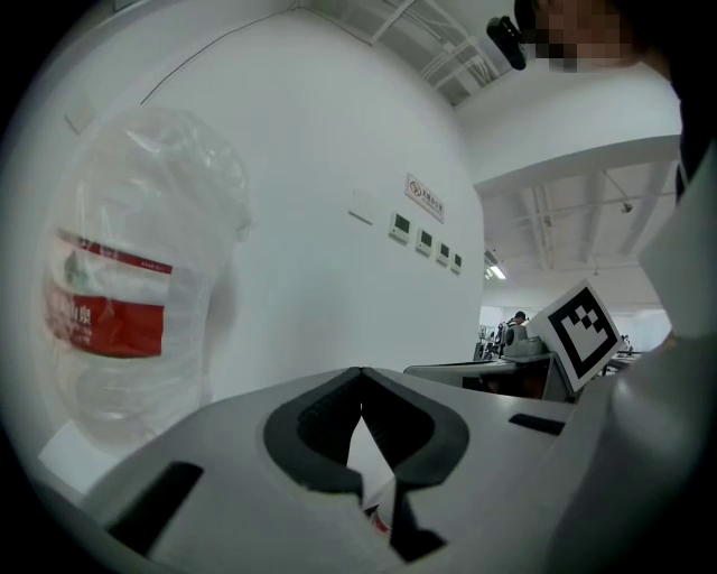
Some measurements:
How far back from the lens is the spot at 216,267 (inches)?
It's roughly 7.8 in from the lens.
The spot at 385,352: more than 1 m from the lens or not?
no
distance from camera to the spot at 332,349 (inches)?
I'd estimate 17.0 in.
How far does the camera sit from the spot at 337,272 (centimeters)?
It's roughly 44.5 cm from the lens.
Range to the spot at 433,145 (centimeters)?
It's roughly 72.9 cm from the lens.
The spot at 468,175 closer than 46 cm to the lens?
no
